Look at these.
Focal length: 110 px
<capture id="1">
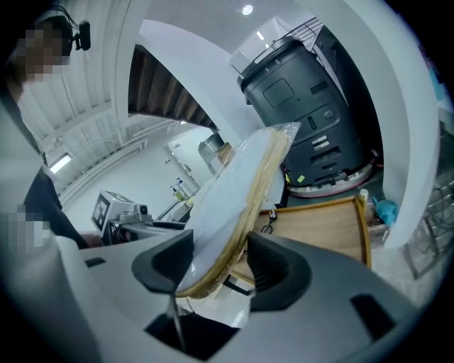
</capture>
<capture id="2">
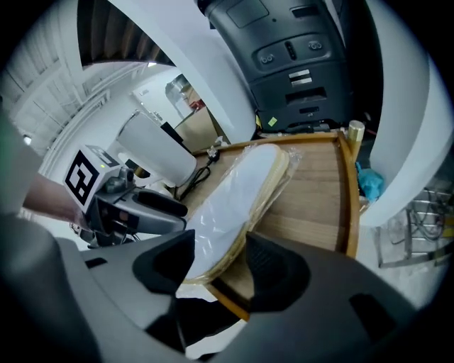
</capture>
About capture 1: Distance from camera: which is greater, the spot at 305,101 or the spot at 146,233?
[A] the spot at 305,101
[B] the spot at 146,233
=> A
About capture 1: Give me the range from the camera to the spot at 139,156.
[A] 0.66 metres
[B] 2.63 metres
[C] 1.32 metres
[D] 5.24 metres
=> B
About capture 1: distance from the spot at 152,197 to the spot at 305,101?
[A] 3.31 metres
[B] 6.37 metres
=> A
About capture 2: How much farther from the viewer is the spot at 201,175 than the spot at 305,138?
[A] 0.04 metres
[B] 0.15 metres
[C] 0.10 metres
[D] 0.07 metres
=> B
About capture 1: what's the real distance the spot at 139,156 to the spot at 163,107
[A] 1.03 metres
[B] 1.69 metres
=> B
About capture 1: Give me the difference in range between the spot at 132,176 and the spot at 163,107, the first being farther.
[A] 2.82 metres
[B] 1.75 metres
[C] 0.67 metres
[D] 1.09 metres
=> C
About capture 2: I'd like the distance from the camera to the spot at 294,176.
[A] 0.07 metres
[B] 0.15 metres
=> B
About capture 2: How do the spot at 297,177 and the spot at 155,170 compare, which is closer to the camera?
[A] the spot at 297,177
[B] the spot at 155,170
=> A
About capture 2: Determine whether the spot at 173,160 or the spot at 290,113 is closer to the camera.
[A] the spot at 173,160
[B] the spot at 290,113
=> A
